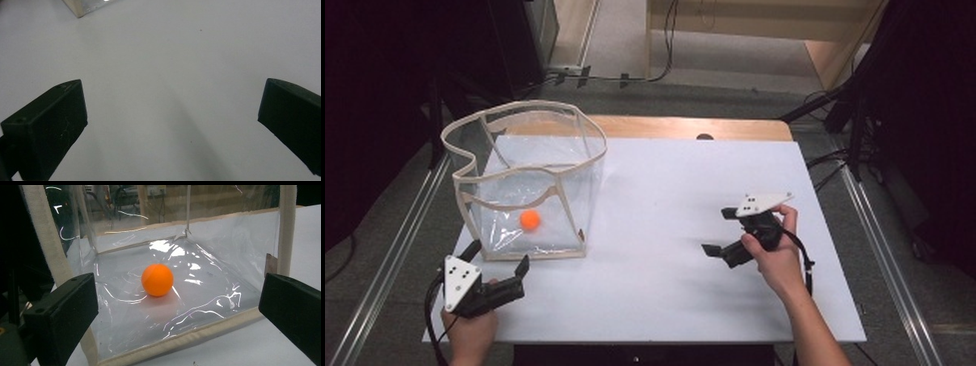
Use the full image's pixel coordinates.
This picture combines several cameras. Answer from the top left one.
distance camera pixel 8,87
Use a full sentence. The distance from the camera to pixel 8,87 is 22.0 cm.
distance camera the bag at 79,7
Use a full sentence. The distance from the camera to the bag at 79,7 is 27.1 cm.
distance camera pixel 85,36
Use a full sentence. The distance from the camera to pixel 85,36 is 25.6 cm.
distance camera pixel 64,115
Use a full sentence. The distance from the camera to pixel 64,115 is 7.0 cm.
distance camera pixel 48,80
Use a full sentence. The distance from the camera to pixel 48,80 is 21.9 cm.
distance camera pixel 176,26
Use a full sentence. The distance from the camera to pixel 176,26 is 24.7 cm.
